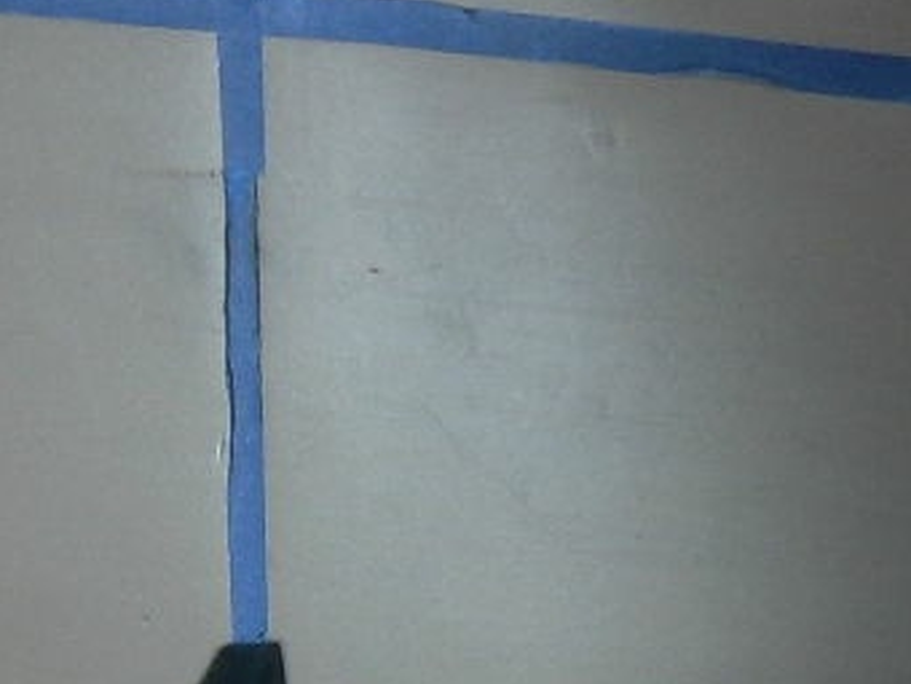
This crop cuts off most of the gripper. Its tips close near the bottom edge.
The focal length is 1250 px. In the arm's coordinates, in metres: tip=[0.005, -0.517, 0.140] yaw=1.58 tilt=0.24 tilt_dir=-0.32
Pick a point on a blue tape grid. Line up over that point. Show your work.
Blue tape grid: pixel (231, 6)
Spot straight below the gripper: (680, 273)
Gap right in the picture ≈ -0.097 m
Gap up in the picture ≈ 0.061 m
Picture right, in the arm's axes = (cos(yaw), sin(yaw)) = (cos(1.58), sin(1.58)) = (-0.009, 1.000)
Picture up, in the arm's axes = (-sin(yaw), cos(yaw)) = (-1.000, -0.009)
Move = gap right × picture right + gap up × picture up = -0.097 × (-0.009, 1.000) + 0.061 × (-1.000, -0.009) = (-0.060, -0.098) m
Goal = tip + move = (0.005, -0.517) + (-0.060, -0.098) = (-0.055, -0.615) m
Distance to move = √((-0.060)² + (-0.098)²) = 0.115 m
Lined up before moving (within 0.02 m)? 0.115 ≥ 0.02, so no
